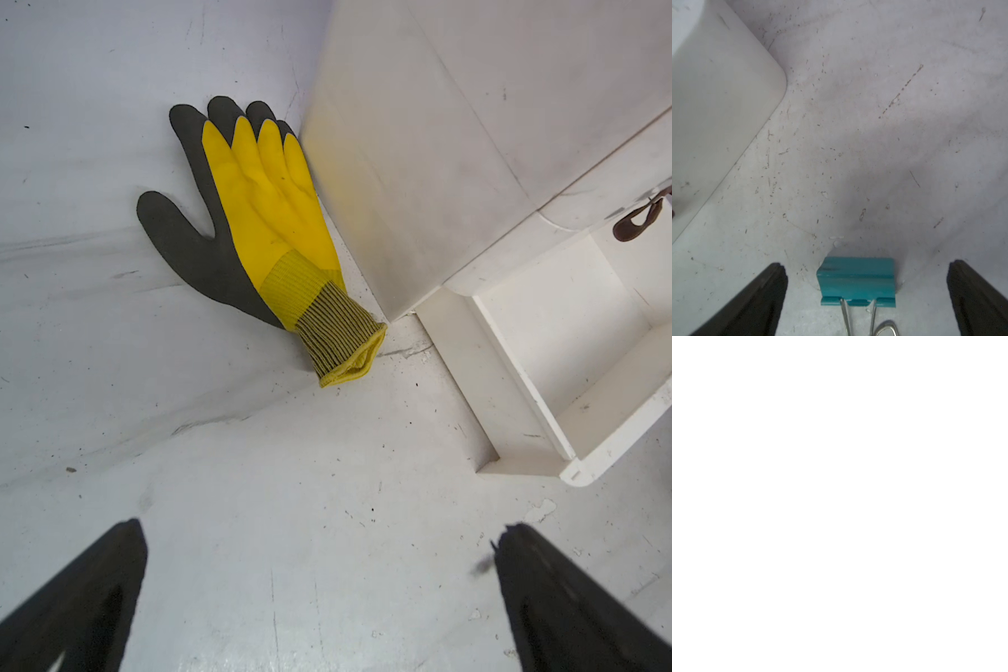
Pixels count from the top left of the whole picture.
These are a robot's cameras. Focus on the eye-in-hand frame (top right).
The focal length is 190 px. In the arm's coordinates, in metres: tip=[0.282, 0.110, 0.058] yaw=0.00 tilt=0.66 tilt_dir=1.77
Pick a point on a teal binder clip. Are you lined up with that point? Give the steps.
Teal binder clip: pixel (856, 276)
Where the gripper would land if lowered straight down: (875, 250)
Gap right in the image ≈ -0.010 m
Gap up in the image ≈ -0.012 m
Image right, in the arm's axes = (cos(yaw), sin(yaw)) = (cos(0.00), sin(0.00)) = (1.000, 0.000)
Image up, in the arm's axes = (-sin(yaw), cos(yaw)) = (0.000, 1.000)
Move = gap right · image right + gap up · image up = -0.010 · (1.000, 0.000) + (-0.012) · (0.000, 1.000) = (-0.010, -0.012) m
New position = tip + move = (0.282, 0.110) + (-0.010, -0.012) = (0.272, 0.098) m
Distance to move = √((-0.010)² + (-0.012)²) = 0.016 m
Lined up (within 0.02 m)? 0.016 < 0.02, so yes
